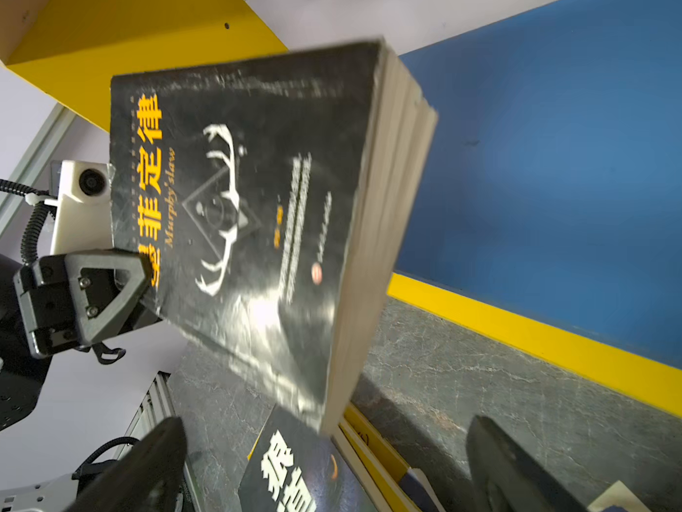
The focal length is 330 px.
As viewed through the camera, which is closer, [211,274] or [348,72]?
[348,72]

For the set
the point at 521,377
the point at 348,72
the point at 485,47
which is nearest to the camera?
the point at 348,72

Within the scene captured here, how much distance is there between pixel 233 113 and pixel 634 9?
22.6 centimetres

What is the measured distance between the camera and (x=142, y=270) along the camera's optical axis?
21.5 centimetres

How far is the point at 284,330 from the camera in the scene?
15.1cm

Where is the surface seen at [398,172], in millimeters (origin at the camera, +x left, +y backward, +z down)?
(-25, -142, -34)

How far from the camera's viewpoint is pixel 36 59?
26.7 centimetres

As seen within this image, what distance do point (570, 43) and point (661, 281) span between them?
0.490 ft

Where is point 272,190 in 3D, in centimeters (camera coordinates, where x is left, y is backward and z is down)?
(3.1, -14.7, -2.8)

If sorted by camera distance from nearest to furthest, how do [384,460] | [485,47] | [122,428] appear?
1. [485,47]
2. [384,460]
3. [122,428]

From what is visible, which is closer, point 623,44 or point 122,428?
point 623,44

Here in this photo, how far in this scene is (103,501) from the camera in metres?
0.06

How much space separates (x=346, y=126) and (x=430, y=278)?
0.12m

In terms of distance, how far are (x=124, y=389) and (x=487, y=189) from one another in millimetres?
849

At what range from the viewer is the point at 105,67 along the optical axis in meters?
0.30

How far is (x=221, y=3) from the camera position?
0.35m

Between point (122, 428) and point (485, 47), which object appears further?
point (122, 428)

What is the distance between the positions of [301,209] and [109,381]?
806mm

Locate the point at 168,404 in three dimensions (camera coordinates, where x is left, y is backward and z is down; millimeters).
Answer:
(355, -666, 284)

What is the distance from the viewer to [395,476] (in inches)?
11.84

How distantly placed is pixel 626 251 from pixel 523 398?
6.72 inches

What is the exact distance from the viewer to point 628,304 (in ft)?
0.47

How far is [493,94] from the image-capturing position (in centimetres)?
23.1
